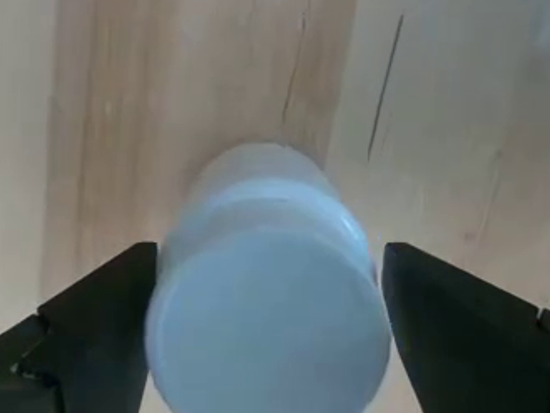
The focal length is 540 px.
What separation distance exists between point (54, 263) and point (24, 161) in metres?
0.029

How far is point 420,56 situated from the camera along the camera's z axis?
5.50 inches

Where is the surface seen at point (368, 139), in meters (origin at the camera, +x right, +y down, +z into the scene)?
(0.024, -0.018, 0.144)

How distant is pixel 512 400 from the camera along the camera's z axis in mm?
71

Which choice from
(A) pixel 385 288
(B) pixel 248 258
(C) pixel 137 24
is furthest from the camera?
(C) pixel 137 24

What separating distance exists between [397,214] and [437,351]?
64mm

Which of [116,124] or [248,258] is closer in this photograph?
[248,258]

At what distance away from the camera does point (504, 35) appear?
14.0 centimetres

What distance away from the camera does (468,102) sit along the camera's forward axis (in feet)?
0.469

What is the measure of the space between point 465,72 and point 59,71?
10.4cm

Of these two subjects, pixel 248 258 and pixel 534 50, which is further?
pixel 534 50

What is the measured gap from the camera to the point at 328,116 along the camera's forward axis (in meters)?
0.142

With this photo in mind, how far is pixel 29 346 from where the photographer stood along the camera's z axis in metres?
0.064

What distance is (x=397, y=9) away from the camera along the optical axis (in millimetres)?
137

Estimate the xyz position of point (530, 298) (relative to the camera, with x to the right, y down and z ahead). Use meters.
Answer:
(0.070, 0.025, 0.156)

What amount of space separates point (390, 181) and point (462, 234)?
0.025 meters

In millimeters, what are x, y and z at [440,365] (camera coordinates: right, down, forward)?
(25, 24, 88)

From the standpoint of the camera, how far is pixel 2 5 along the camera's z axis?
5.18 inches

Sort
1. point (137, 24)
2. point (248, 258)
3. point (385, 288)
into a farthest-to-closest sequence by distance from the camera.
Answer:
1. point (137, 24)
2. point (385, 288)
3. point (248, 258)

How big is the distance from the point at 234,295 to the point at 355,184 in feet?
0.247

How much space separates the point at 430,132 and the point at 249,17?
2.17 inches

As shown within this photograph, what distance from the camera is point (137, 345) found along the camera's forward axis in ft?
0.290

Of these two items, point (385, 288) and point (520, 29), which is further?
point (520, 29)
